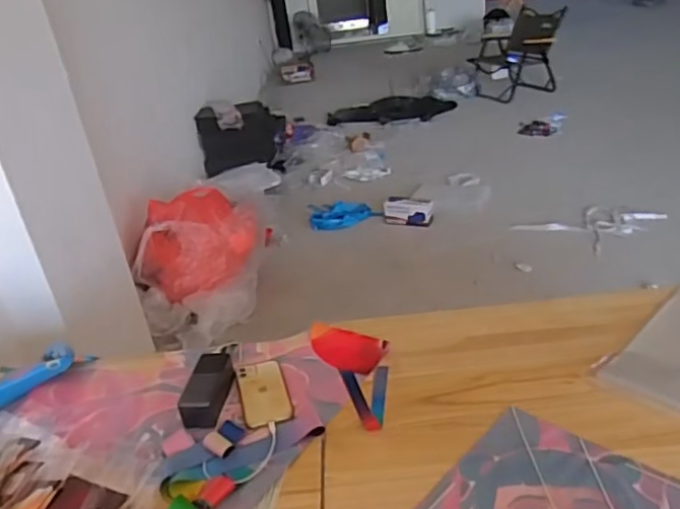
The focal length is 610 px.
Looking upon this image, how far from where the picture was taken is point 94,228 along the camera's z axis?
1622 millimetres

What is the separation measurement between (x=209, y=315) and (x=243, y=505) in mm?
1309

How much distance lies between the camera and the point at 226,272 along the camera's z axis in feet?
6.941

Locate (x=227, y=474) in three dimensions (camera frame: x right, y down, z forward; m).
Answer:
(-0.155, 0.304, 0.844)

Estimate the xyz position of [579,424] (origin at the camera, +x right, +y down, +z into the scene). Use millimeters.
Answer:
(343, 244, 877)

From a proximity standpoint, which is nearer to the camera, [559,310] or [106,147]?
[559,310]

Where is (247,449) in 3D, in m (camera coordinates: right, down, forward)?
(-0.134, 0.281, 0.880)

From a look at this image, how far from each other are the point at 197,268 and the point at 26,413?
1.112 meters

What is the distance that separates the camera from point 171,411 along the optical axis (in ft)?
3.205

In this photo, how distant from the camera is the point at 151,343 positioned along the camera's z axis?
1.952 meters

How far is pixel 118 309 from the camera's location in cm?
175.3

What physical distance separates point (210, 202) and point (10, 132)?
0.901 m

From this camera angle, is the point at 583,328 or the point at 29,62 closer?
the point at 583,328

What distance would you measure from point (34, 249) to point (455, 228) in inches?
62.86

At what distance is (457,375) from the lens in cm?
99.9

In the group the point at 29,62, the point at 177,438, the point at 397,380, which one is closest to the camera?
the point at 177,438

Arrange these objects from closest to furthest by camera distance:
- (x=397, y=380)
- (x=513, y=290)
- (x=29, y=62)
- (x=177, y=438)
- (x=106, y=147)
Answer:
1. (x=177, y=438)
2. (x=397, y=380)
3. (x=29, y=62)
4. (x=513, y=290)
5. (x=106, y=147)

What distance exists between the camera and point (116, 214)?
2362 millimetres

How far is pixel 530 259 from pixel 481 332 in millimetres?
1178

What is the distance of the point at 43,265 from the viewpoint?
1.414 m

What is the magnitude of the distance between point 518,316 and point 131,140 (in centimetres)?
194.3

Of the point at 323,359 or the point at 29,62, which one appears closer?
the point at 323,359

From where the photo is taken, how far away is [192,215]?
211.5 centimetres
